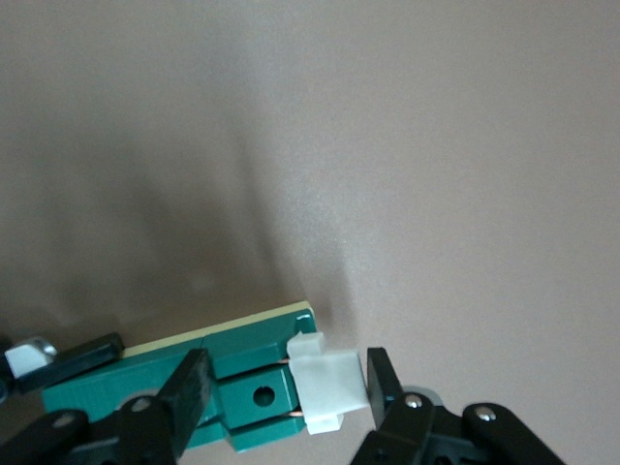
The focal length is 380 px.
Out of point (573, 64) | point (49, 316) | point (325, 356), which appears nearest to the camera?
point (325, 356)

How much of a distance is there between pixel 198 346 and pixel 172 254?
4.8 centimetres

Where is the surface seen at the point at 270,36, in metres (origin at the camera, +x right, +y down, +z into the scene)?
(-0.021, -0.099, 0.187)

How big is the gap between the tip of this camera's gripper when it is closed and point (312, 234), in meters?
0.069

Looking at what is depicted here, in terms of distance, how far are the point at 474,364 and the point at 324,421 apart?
0.113m

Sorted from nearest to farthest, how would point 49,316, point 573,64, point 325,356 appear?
point 325,356, point 49,316, point 573,64

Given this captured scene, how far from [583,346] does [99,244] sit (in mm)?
282

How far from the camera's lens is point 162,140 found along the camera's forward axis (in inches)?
7.16

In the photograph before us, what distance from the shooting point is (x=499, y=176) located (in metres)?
0.212

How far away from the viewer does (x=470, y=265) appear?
21.3 cm

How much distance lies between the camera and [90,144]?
17.7 cm

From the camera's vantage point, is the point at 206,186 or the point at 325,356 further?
the point at 206,186

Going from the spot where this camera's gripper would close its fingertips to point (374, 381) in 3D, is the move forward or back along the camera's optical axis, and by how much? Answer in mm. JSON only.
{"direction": "back", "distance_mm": 28}

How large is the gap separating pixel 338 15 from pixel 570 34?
135mm

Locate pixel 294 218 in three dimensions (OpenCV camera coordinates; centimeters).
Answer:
(-1.0, -0.8, 19.5)

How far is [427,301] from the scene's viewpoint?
210 mm

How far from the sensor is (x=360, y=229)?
201 mm

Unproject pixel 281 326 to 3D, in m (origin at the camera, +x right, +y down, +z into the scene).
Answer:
(-0.014, 0.042, 0.170)

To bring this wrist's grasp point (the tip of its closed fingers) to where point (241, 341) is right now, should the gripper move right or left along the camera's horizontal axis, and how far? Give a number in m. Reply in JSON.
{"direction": "left", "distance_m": 0.020}

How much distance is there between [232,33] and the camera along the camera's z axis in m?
0.184

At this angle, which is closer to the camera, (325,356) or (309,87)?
(325,356)

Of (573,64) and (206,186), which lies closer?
(206,186)

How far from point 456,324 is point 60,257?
0.210 metres

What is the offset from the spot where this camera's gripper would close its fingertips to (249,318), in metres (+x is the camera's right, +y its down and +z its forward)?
(-0.021, -0.017, 0.026)

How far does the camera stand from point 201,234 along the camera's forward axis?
188 mm

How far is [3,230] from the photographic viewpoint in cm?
17.3

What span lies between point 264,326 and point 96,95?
135 millimetres
